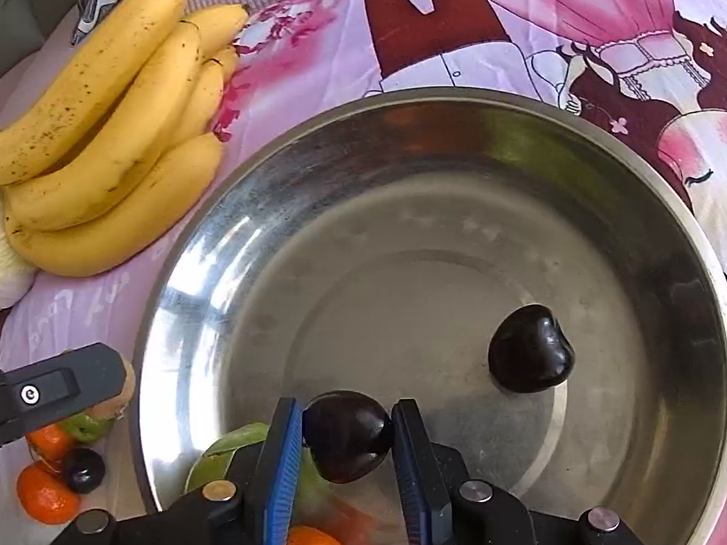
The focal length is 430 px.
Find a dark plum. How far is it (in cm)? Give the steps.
Position in the image: (347, 431)
Opposite edges: (329, 392), (367, 473)
Span in pixels = √((367 − 329)² + (473 − 392)²) = 89 px
Real span ≈ 2.7 cm
Distance from the camera = focal length × real span ÷ span in pixels = 430 × 2.7 ÷ 89 = 13.0 cm
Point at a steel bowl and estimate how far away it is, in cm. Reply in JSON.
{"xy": [366, 255], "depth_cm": 18.6}
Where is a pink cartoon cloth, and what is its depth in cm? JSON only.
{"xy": [597, 24], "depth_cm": 18.0}
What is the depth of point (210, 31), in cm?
21.5
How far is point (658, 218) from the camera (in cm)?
11.9
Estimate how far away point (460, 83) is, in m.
0.200
